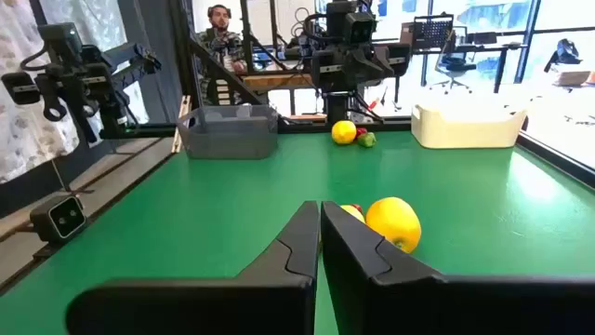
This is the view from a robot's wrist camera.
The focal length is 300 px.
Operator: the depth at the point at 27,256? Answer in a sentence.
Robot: From the viewpoint of this photo, the point at 27,256 is 37.2 centimeters away.
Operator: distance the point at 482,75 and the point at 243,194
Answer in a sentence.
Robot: As the crow flies, the point at 482,75 to the point at 243,194 is 385.9 centimeters.
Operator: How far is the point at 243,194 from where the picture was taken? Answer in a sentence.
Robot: From the lens, the point at 243,194 is about 47.4 centimeters away.
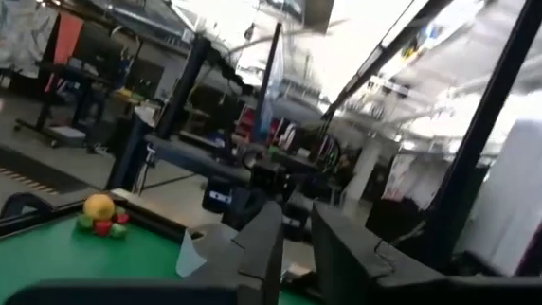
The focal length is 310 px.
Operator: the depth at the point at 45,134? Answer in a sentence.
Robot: From the viewpoint of this photo, the point at 45,134 is 385.4 centimeters away.
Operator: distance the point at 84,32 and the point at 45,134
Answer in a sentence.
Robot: As the crow flies, the point at 84,32 to the point at 45,134 is 140.0 centimeters.
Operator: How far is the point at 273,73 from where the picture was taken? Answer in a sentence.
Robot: From the lens, the point at 273,73 is about 109.3 centimeters away.
